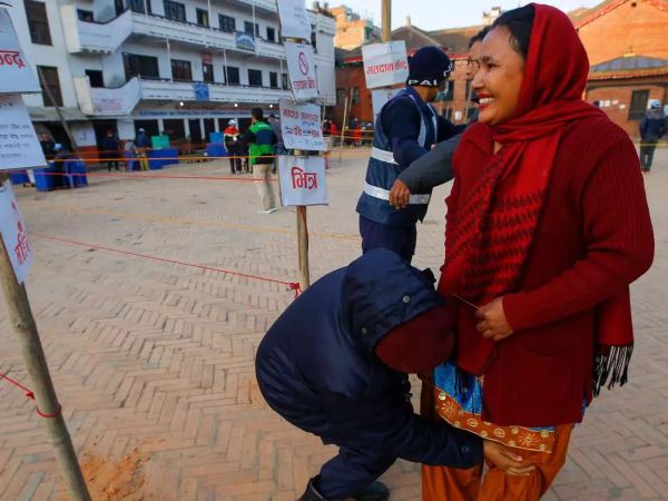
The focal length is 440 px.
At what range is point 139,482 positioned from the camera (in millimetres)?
2343

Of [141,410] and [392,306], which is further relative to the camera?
[141,410]

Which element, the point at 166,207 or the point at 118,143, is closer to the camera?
the point at 166,207

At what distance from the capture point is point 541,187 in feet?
3.90

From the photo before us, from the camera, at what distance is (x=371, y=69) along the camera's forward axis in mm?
6025

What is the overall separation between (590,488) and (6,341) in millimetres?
4545

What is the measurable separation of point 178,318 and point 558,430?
3.56m

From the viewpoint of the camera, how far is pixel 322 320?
1.46m

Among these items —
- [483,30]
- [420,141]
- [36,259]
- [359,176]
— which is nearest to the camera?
[483,30]

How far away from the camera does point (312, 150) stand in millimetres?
3056

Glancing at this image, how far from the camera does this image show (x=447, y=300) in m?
1.51

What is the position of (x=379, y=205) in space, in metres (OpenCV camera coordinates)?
(0.28, -0.28, 2.78)

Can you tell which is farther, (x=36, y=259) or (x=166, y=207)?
(x=166, y=207)

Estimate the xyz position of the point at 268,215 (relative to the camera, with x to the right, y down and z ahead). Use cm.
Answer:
(-131, -70, 880)

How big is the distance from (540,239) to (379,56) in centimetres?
522

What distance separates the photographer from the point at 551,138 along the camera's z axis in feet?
3.93

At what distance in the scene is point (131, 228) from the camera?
7.90 metres

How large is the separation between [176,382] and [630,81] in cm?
3081

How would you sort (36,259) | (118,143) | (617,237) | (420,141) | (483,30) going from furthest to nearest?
(118,143) → (36,259) → (420,141) → (483,30) → (617,237)

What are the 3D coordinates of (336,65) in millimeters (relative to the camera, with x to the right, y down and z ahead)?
(211, -16255, 38702)

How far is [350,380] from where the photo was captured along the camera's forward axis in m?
1.36

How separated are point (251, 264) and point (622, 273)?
4.96 metres

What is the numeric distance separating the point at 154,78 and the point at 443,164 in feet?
84.3
